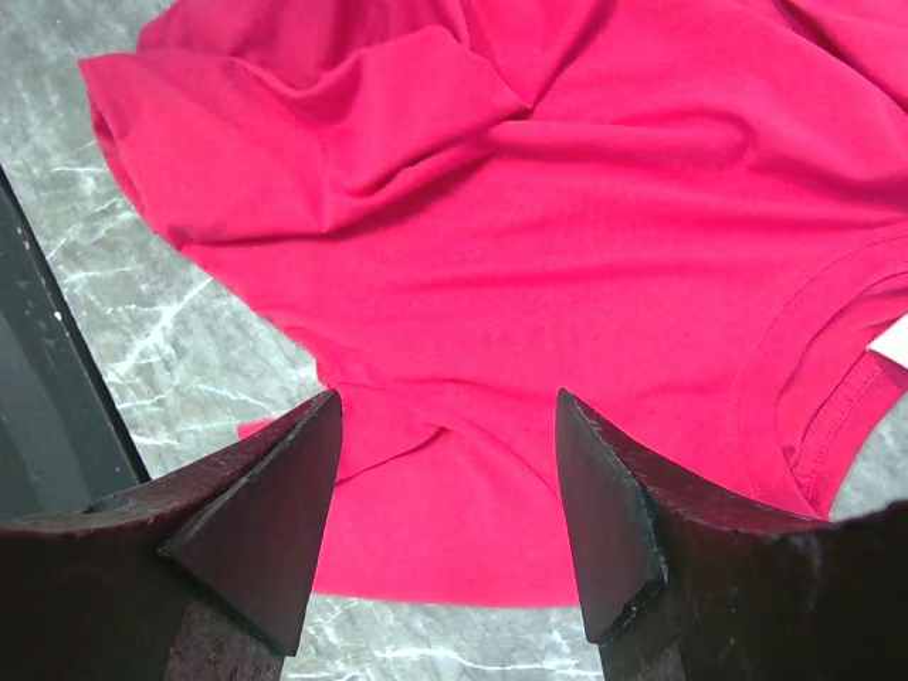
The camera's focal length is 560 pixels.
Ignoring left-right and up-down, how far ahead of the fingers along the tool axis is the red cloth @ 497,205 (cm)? 17.5 centimetres
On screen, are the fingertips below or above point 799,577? above
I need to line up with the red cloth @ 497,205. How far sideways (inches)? 0.9 inches to the right
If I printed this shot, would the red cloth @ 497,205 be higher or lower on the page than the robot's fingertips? higher
